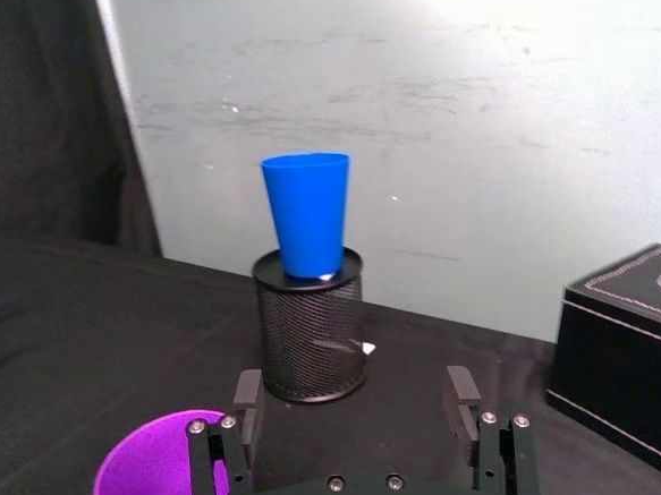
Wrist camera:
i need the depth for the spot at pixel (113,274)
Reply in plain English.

Depth: 589 millimetres.

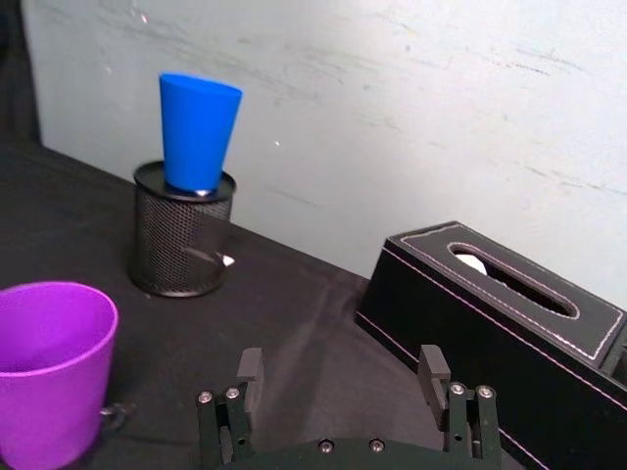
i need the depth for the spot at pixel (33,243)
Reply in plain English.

Depth: 358 millimetres.

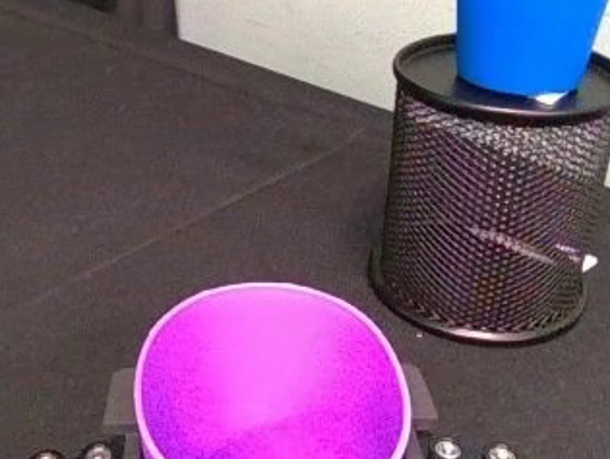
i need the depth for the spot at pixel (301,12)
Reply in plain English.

Depth: 907 millimetres.

